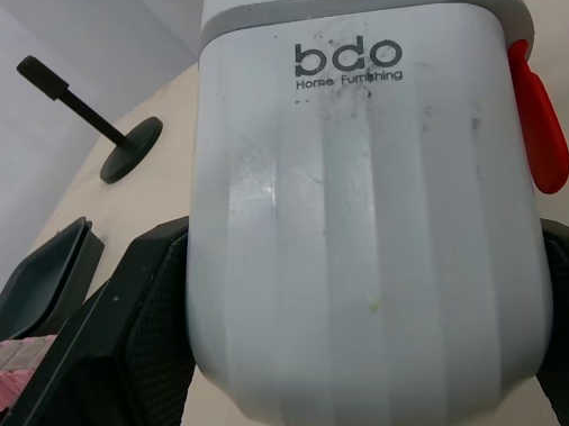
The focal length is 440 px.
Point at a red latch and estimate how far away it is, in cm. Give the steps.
Pixel: (540, 133)
Edge pixels: (519, 40), (557, 191)
Size in the image = √((557 - 519)² + (191 - 40)²) = 156 px
Actual size ≈ 3.2 cm
Distance from the camera = focal length · actual size / size in the image = 440 · 3.2 / 156 = 9.0 cm
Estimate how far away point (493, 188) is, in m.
0.069
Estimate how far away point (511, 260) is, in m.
0.066
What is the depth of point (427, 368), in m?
0.062
